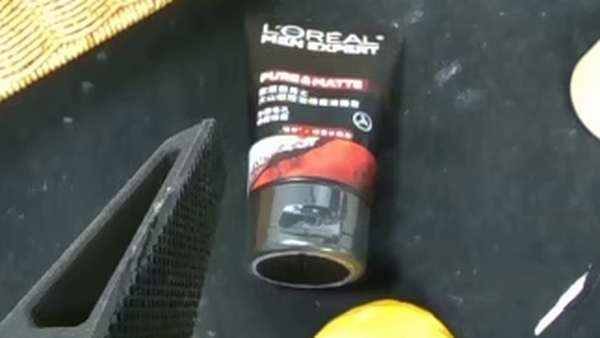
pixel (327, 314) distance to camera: 10.3in
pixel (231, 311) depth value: 10.3in
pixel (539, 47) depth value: 11.6in
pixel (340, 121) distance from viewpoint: 9.8in
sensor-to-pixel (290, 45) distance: 11.1in
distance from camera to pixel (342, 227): 8.9in
